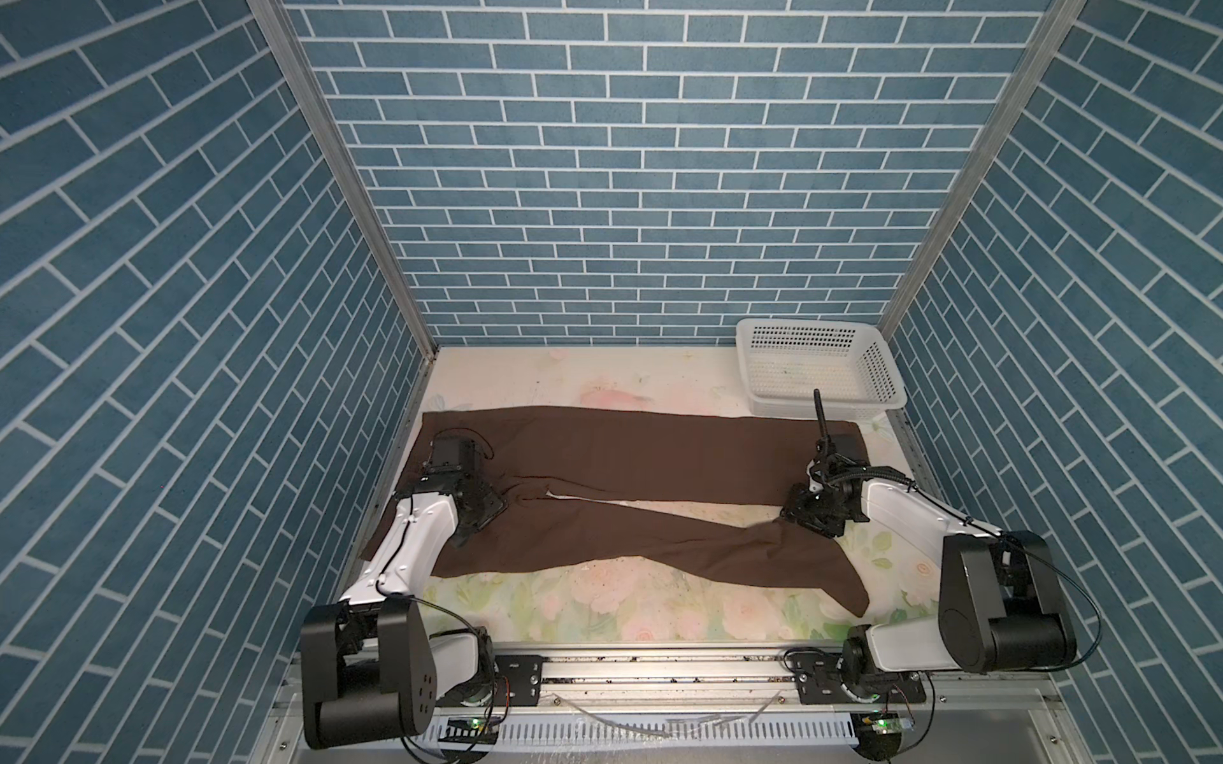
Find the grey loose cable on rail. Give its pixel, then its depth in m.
(779, 694), 0.743 m
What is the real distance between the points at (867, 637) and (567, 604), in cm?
47.9
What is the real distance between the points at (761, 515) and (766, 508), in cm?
1.8
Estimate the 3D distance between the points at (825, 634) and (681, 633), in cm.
24.6
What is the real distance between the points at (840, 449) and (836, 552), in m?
0.255
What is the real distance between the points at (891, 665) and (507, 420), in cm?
83.7
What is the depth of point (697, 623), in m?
0.811
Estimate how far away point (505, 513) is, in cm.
81.0
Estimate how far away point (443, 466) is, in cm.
68.4
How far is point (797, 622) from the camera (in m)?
0.816
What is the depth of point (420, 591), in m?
0.491
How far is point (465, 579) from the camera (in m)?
0.859
